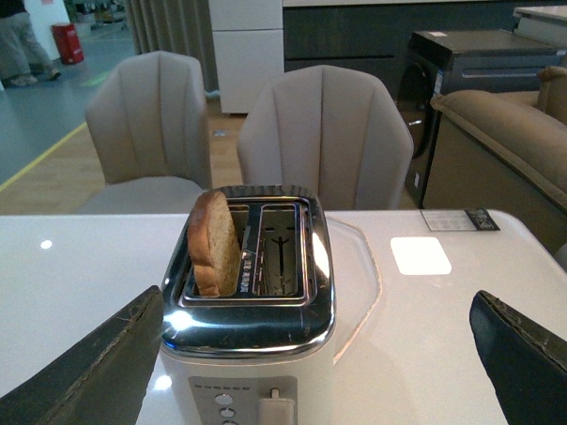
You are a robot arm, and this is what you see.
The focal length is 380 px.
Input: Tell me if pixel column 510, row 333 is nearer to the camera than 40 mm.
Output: Nope.
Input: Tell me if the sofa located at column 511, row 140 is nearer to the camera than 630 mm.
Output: Nope.
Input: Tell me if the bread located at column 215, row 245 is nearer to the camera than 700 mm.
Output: Yep.
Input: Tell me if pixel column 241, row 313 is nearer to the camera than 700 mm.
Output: Yep.
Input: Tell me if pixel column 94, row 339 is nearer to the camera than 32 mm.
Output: Nope.
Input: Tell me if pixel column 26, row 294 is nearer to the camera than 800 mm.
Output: Yep.
